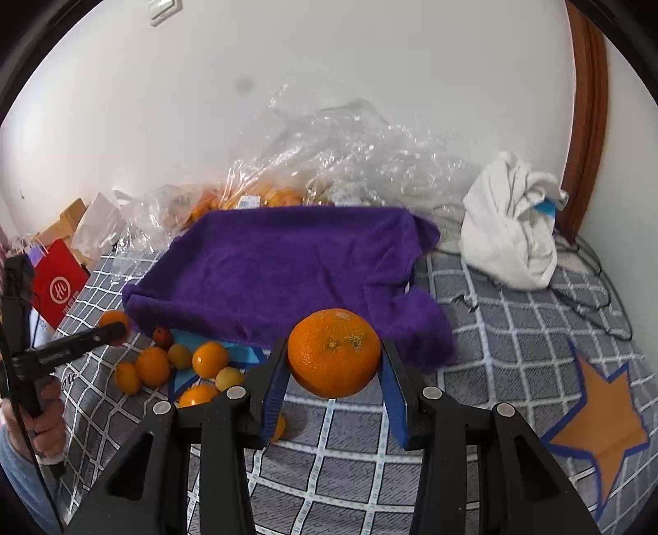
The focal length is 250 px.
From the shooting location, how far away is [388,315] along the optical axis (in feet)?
0.76

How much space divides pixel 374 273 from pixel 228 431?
0.760ft

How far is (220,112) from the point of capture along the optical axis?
38.7 cm

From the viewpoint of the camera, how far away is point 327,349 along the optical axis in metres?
0.10

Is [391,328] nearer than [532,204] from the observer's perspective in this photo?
Yes

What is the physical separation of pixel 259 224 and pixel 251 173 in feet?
0.45

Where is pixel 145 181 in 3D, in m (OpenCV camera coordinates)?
(-0.519, -0.271, 0.519)

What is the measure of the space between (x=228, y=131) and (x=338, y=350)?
0.50 meters

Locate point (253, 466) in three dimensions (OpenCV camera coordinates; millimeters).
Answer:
(-59, 138, 143)

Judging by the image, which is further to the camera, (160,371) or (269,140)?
(269,140)

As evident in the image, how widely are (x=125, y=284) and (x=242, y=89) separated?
0.41m

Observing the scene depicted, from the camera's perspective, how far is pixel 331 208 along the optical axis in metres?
0.35

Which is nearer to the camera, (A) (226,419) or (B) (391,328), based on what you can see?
(A) (226,419)

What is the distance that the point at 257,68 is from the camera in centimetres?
32.2

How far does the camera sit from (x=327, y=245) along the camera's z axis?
1.086 feet

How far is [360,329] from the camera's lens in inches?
4.29

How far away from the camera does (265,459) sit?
0.486ft

